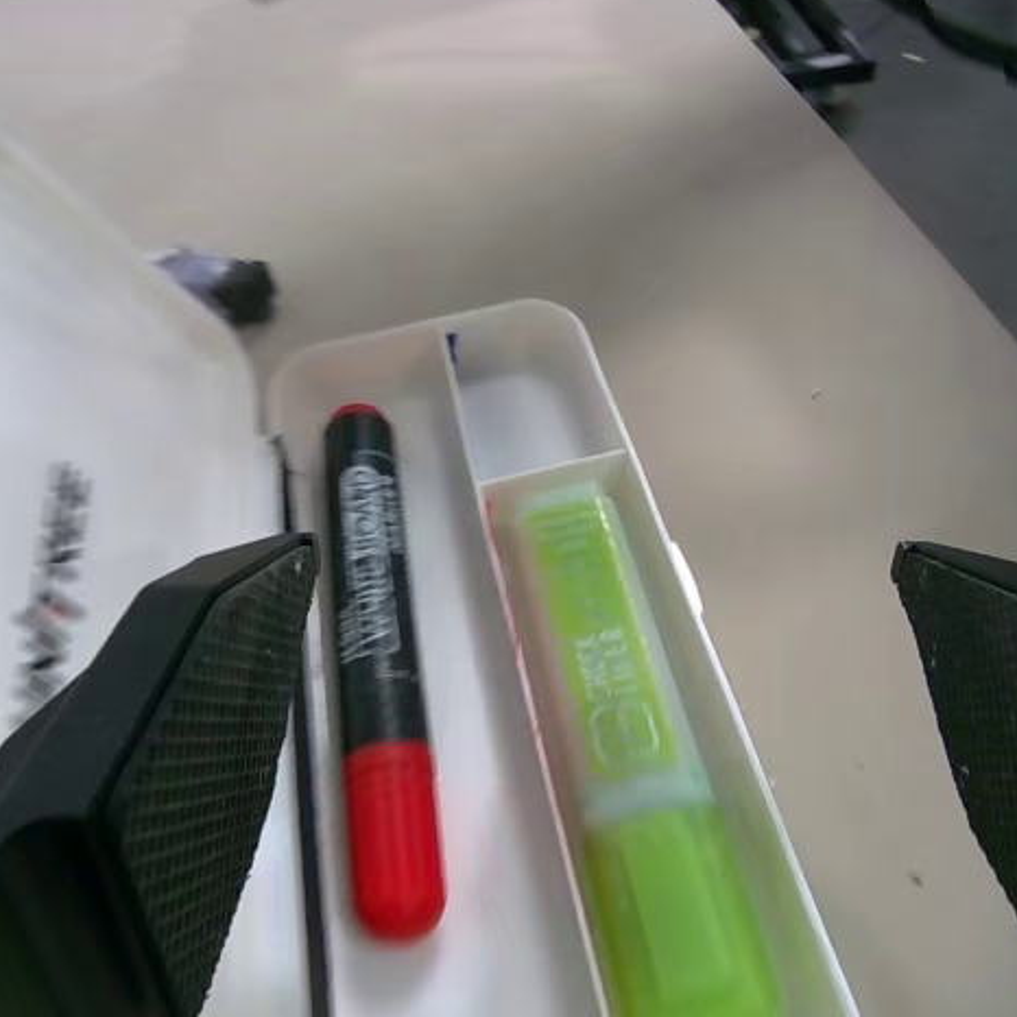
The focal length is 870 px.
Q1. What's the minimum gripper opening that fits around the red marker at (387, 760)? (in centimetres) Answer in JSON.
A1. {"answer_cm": 1.5}

